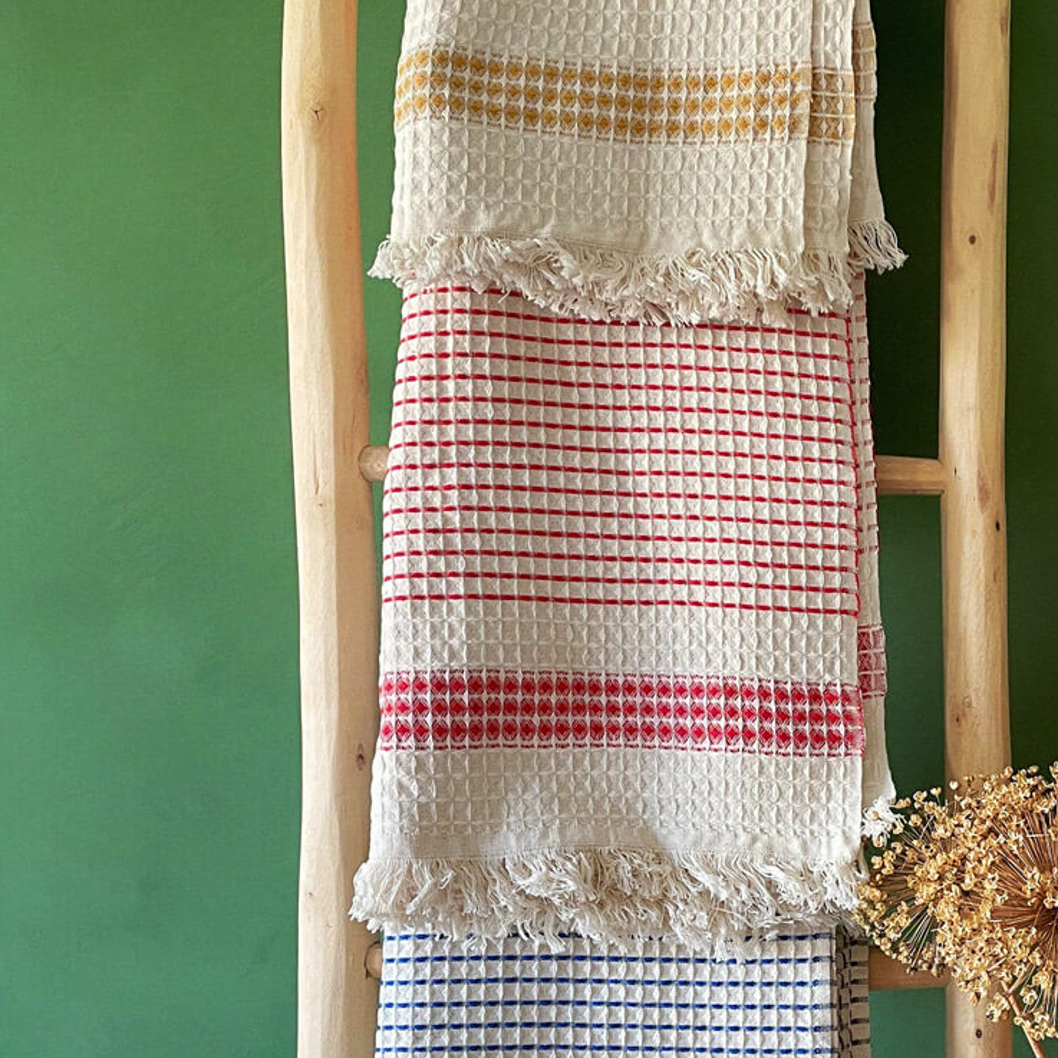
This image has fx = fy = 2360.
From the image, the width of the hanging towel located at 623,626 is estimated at 1.0 ft.
